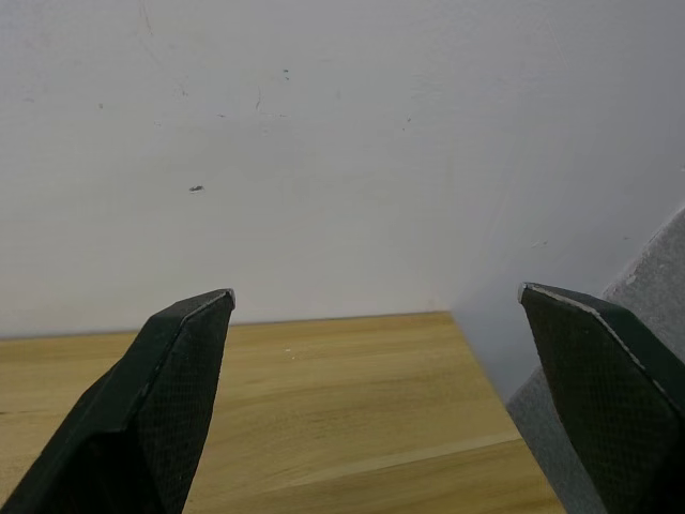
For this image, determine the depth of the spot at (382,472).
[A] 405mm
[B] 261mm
B
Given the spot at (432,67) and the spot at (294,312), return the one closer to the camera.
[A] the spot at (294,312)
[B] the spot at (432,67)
B
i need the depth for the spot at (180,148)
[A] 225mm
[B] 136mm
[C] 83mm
A
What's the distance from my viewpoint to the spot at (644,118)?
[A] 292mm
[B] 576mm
A
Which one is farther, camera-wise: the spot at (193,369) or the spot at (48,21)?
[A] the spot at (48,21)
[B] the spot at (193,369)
A
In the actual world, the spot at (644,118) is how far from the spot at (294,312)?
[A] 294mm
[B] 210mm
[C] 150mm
A
